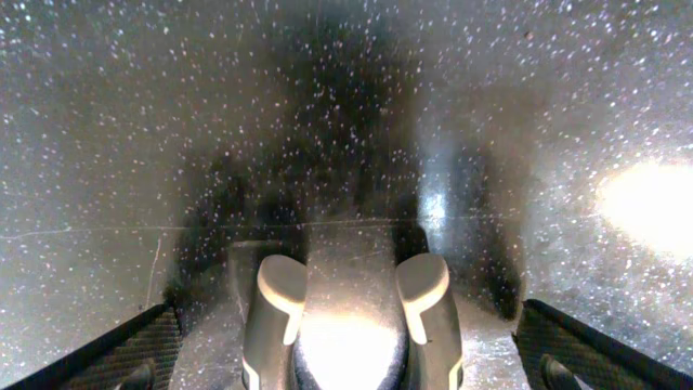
> Is the white glare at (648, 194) sitting left or right of the thin scratch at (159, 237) in the photo?
Right.
> Should the gripper be moved down or up in the picture so that it moves toward the thin scratch?
Up.
> Which vertical direction in the image takes the gripper toward the white glare, down or up?
Up.
